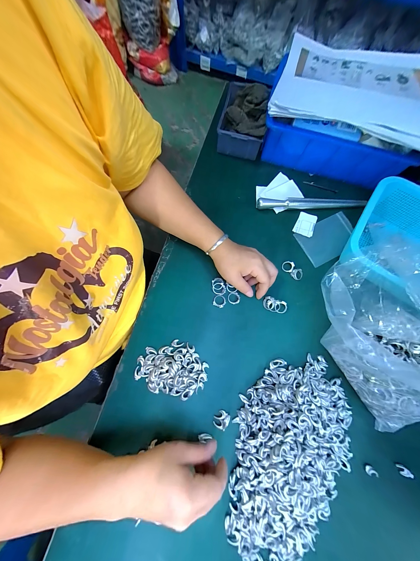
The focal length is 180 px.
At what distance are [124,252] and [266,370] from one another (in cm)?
28.8

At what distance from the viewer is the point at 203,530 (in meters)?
0.263

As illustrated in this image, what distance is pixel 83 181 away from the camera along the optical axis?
15.6cm

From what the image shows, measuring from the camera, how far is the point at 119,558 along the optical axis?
257 millimetres

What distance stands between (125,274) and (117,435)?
25.2 centimetres

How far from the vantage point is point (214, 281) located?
0.345 metres

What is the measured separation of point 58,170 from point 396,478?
57.5 cm

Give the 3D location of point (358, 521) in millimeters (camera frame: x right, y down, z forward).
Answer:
(218, 354, 272)

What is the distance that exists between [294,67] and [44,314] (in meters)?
0.521

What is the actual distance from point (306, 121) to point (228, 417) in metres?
0.512

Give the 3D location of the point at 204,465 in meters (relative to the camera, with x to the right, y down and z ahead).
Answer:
(-0.007, 0.248, 0.249)

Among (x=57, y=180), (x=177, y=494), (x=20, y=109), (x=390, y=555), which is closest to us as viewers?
(x=20, y=109)

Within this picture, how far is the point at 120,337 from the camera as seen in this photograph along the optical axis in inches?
12.37

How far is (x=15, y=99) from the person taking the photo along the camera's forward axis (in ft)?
0.359

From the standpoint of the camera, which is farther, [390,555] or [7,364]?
[390,555]

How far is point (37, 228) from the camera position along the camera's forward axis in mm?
145

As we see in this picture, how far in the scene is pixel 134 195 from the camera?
286mm

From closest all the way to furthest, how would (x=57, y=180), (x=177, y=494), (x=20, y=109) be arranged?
(x=20, y=109) → (x=57, y=180) → (x=177, y=494)

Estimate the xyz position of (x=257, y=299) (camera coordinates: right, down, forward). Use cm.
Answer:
(8.8, 3.6, 34.3)

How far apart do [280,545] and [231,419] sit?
15.4 centimetres

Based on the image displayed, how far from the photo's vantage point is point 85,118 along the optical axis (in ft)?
0.516

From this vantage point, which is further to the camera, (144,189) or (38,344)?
(144,189)

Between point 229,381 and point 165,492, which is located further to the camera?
point 229,381
